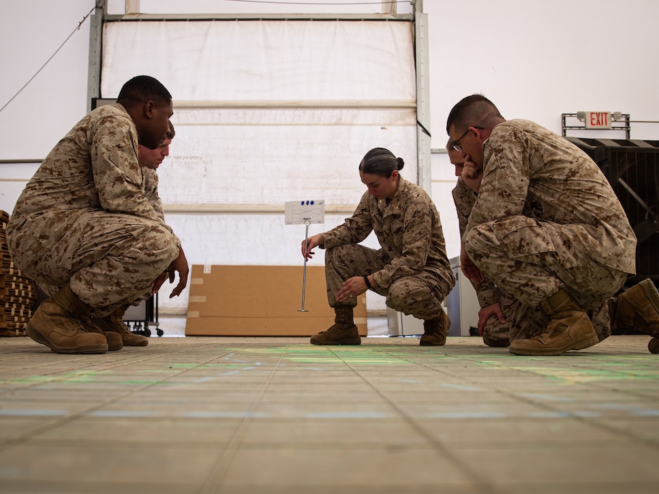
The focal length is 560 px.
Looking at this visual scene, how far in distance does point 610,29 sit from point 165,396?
7634 mm

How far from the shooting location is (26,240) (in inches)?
85.8

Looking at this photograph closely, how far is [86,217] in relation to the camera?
2.20m

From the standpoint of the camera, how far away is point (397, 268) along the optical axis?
301 cm

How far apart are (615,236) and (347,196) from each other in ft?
13.7

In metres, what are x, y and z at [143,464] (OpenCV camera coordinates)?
(-0.19, 0.22, 0.56)

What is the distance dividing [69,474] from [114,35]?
6605mm

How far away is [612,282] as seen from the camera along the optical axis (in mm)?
2093

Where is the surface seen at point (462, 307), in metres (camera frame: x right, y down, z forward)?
(1.23, 0.56, 5.14)

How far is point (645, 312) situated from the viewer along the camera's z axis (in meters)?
2.22

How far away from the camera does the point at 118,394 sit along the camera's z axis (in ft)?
3.32

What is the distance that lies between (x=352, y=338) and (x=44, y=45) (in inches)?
215

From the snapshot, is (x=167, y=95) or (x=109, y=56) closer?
(x=167, y=95)

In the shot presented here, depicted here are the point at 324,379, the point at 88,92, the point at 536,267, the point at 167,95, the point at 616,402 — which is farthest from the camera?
the point at 88,92

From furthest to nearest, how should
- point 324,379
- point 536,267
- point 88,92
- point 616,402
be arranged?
point 88,92
point 536,267
point 324,379
point 616,402

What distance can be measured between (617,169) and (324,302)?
9.95 ft

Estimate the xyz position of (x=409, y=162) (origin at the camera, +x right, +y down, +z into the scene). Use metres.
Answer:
(0.88, -0.93, 6.12)

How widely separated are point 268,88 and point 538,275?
4.82 metres

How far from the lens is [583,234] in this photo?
205 centimetres

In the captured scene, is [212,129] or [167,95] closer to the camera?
[167,95]

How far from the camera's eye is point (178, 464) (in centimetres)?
56

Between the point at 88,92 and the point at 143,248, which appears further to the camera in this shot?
the point at 88,92

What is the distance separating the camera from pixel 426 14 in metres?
6.24
